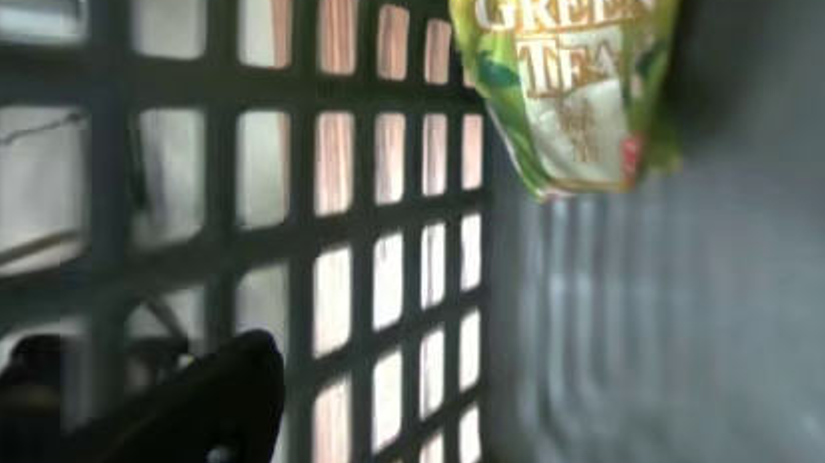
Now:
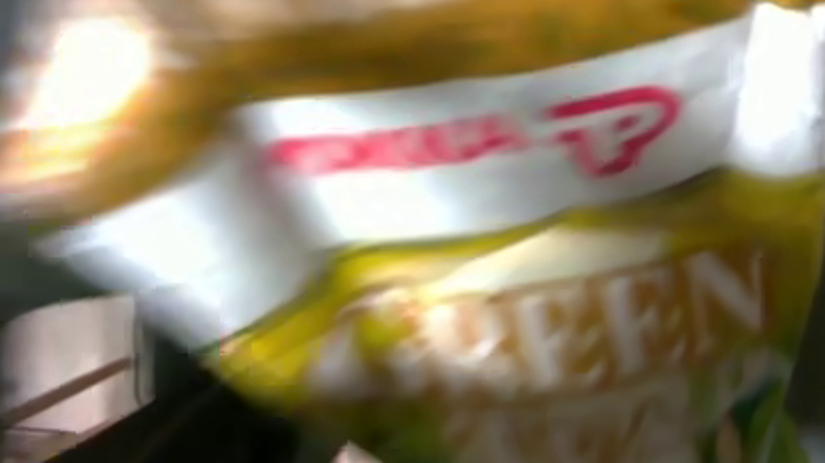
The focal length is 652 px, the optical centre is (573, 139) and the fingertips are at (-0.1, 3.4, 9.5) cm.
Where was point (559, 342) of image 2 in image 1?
[572, 3]
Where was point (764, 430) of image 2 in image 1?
[652, 81]
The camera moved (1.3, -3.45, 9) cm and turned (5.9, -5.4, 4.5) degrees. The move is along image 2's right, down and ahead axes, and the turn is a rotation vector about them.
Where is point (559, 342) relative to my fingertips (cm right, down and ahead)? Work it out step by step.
Match in image 1: (572, 3)
Lens distortion: small
Corrected for the turn = (572, 3) rotated by (-5.9, 5.4, -4.5) degrees = (625, 70)
Disparity in y = 70 - 342 = -272 px
Pixels from centre = 70 - 139 = -69 px
Depth = (focal length · move down - pixels from centre · move ahead) / disparity = (652 · (-3.45) - (-69) · 9) / (-272) = (-2249.4 - (-621)) / (-272) = -1628.4 / (-272) = 6.0 cm
Right of the camera = (x - centre x) · depth / focal length = (559 - 573) · 6.0 / 652 = -0.1 cm
Down from the camera = (y - centre y) · depth / focal length = (342 - 139) · 6.0 / 652 = 1.9 cm
From the fingertips = (right, down, depth) - fingertips = (-0.1, 1.9, 6.0) - (-0.1, 3.4, 9.5) = (0.0, -1.5, -3.5) cm
If I closed now, would that point be between the fingertips? no
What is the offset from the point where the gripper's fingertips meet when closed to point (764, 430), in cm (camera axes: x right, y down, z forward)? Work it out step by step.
Match in image 1: (652, 81)
Lens distortion: small
Corrected for the turn = (652, 81) rotated by (-5.9, 5.4, -4.5) degrees = (713, 139)
Disparity in y = 139 - 430 = -291 px
Pixels from centre = 139 - 139 = 0 px
Depth = (focal length · move down - pixels from centre · move ahead) / disparity = (652 · (-3.45) - 0 · 9) / (-291) = (-2249.4 - 0) / (-291) = -2249.4 / (-291) = 7.7 cm
Right of the camera = (x - centre x) · depth / focal length = (764 - 573) · 7.7 / 652 = 2.3 cm
Down from the camera = (y - centre y) · depth / focal length = (430 - 139) · 7.7 / 652 = 3.4 cm
From the fingertips = (right, down, depth) - fingertips = (2.3, 3.4, 7.7) - (-0.1, 3.4, 9.5) = (2.4, 0.0, -1.8) cm
If I closed now, would that point be between the fingertips? maybe
